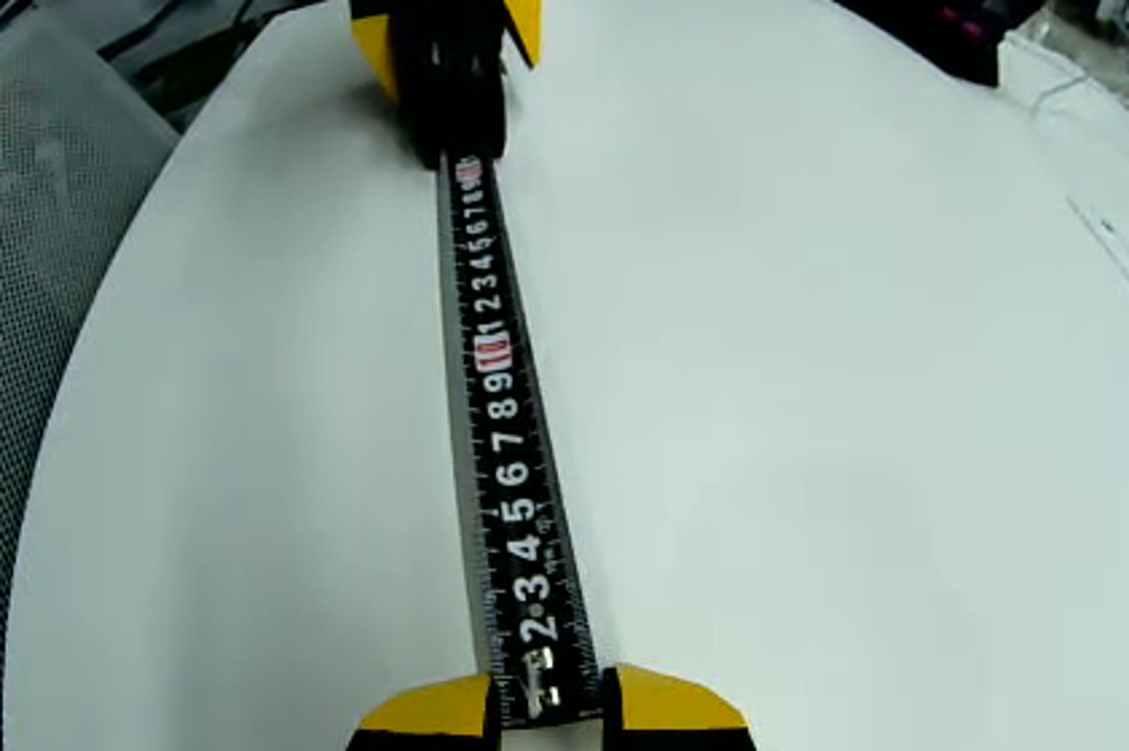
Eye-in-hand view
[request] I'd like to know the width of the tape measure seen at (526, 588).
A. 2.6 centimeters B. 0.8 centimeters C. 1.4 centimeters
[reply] A.
